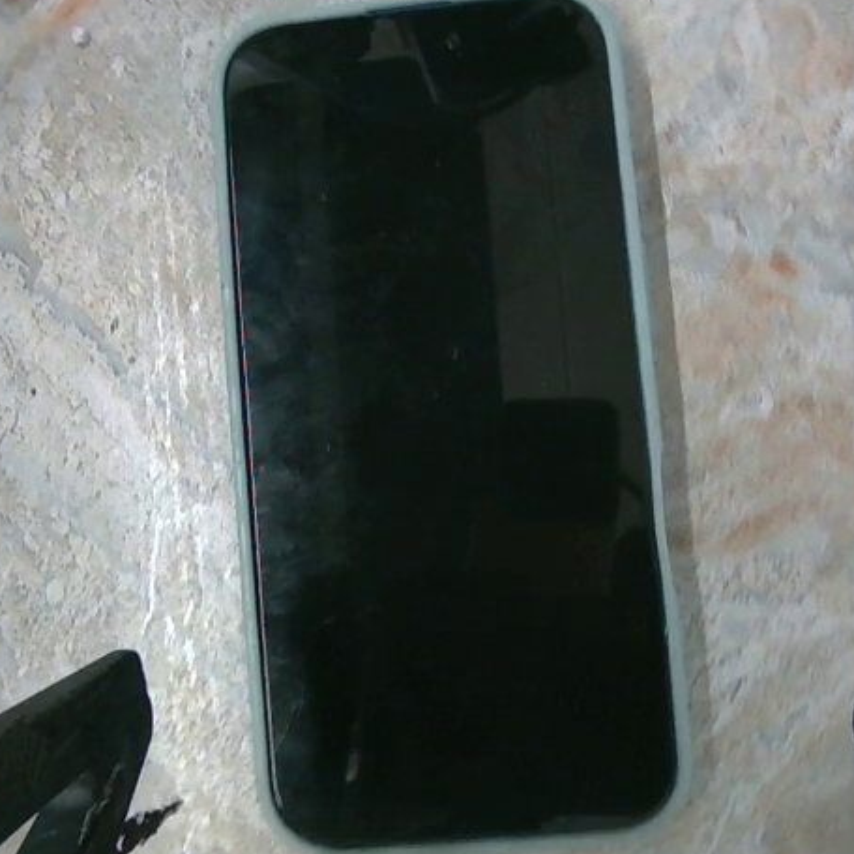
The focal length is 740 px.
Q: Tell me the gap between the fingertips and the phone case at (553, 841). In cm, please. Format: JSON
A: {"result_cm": 4.9}
